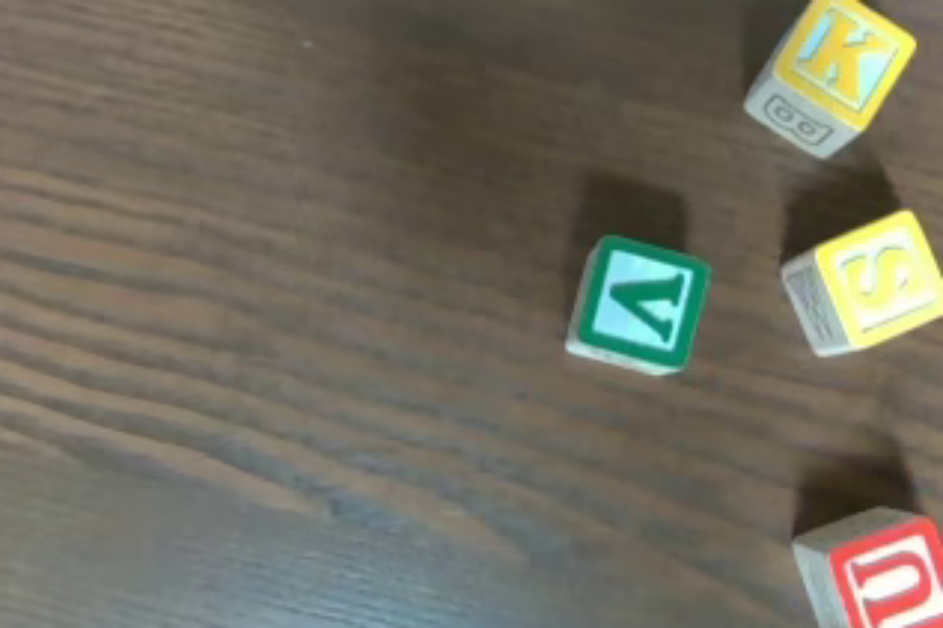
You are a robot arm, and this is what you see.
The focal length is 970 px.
Does the width of the yellow block located at (846, 52) exceed 7 cm? Answer yes or no. No.
What's the range from the camera to the yellow block located at (846, 52), in centimetres? Round it. The yellow block located at (846, 52) sits about 26 cm away.
